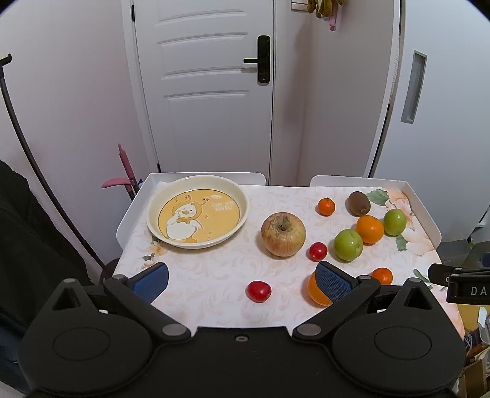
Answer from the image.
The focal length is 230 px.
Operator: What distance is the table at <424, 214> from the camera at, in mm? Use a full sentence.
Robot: From where the picture was taken, the table at <424, 214> is about 401 millimeters away.
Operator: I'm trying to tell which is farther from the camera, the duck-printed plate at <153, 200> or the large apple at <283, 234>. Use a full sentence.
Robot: Out of the duck-printed plate at <153, 200> and the large apple at <283, 234>, the one further from the camera is the duck-printed plate.
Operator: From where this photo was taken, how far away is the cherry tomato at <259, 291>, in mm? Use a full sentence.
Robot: Measured from the camera, the cherry tomato at <259, 291> is 307 millimeters away.
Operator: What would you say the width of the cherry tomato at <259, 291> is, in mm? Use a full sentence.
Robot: A gripper closing on the cherry tomato at <259, 291> needs an opening of about 35 millimeters.
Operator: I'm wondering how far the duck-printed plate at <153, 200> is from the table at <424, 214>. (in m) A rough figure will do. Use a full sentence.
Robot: The real-world distance between the table at <424, 214> and the duck-printed plate at <153, 200> is approximately 0.60 meters.
